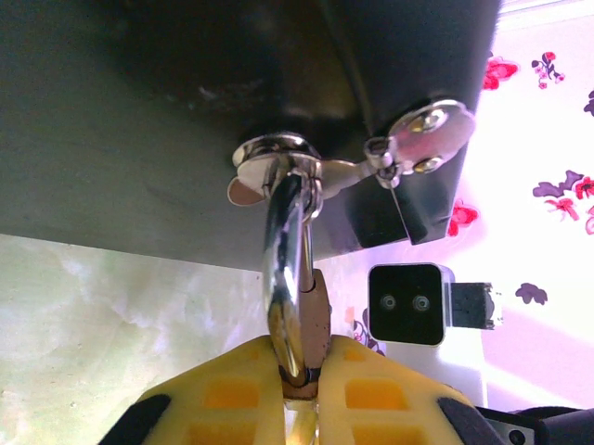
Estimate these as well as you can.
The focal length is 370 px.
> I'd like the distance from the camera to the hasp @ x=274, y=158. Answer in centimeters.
Maybe 6.9 cm.
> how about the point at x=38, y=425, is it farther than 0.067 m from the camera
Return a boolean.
true
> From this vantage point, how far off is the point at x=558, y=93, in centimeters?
Somewhere near 60.9 cm.
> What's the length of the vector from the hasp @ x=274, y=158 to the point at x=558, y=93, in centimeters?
Just about 73.0 cm.
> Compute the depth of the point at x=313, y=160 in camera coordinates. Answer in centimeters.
About 7.2 cm.
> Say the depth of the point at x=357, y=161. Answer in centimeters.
It's roughly 7.9 cm from the lens.
